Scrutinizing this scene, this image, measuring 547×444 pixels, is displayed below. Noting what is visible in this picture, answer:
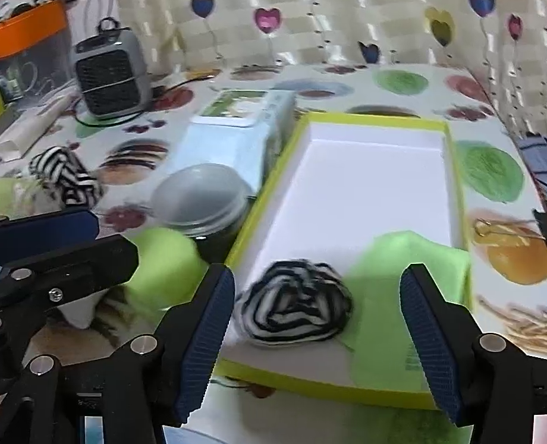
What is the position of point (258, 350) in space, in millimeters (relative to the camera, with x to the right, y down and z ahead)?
(-10, 81, 221)

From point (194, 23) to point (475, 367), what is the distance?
693mm

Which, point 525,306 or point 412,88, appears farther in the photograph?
point 412,88

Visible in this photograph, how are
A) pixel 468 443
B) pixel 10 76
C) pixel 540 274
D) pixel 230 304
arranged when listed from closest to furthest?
pixel 230 304
pixel 468 443
pixel 540 274
pixel 10 76

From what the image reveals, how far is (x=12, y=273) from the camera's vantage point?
0.312ft

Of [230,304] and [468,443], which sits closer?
[230,304]

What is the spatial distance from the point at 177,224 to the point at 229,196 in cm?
4.1

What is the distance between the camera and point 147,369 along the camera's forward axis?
7.6 cm

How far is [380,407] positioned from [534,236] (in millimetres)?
193

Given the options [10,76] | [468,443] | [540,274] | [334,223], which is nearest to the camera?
[468,443]

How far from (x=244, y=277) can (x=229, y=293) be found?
0.137 metres

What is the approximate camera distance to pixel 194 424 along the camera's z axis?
7.49 inches

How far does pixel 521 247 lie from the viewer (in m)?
0.245

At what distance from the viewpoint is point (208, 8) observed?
1.880 ft

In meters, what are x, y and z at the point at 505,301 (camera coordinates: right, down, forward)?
(0.158, 0.060, 0.214)

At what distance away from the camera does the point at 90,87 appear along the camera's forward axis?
480 mm

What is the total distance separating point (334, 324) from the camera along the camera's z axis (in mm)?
214

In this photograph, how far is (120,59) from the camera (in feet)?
1.497

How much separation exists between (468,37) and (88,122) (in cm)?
66.0

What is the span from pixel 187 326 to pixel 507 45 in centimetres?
66.9

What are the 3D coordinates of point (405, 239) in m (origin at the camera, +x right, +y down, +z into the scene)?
(0.090, 0.013, 0.238)

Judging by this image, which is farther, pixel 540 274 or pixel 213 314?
pixel 540 274

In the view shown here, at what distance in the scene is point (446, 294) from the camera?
0.203 m
